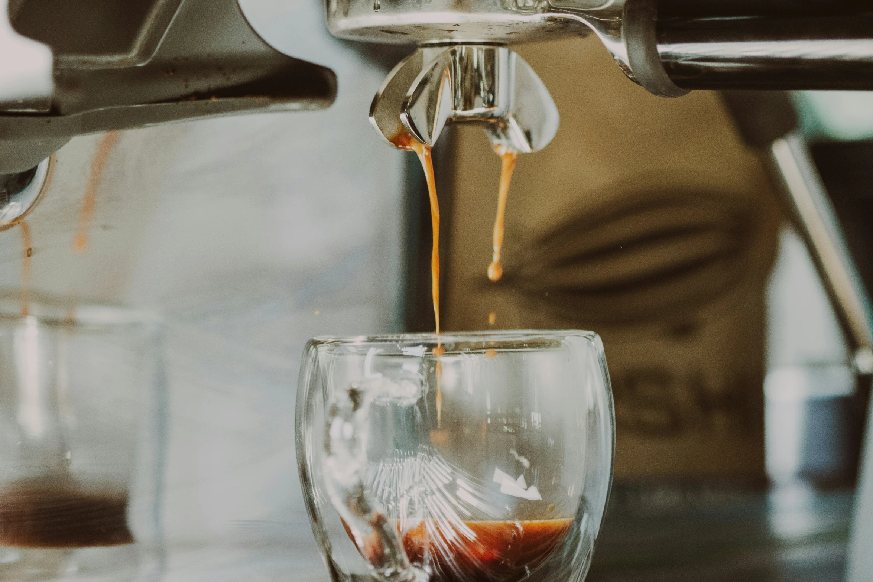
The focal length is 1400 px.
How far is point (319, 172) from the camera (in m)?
0.385
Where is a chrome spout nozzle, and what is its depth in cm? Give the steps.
Pixel: (464, 98)
Endpoints: (377, 93), (554, 103)
Apparent size = sqrt((554 - 377)**2 + (103 - 93)**2) = 177 px
Physical size ~ 4.0 cm
Distance from the camera = focal length * physical size / apparent size = 1400 * 4.0 / 177 = 31.6 cm
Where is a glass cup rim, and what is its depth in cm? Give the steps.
Pixel: (453, 337)
Endpoints: (312, 342), (597, 334)
Apparent size = sqrt((597 - 312)**2 + (342 - 334)**2) = 285 px
Physical size ~ 6.5 cm
Distance from the camera = focal length * physical size / apparent size = 1400 * 6.5 / 285 = 31.9 cm
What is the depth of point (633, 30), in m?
0.276
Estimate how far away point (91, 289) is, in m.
0.332
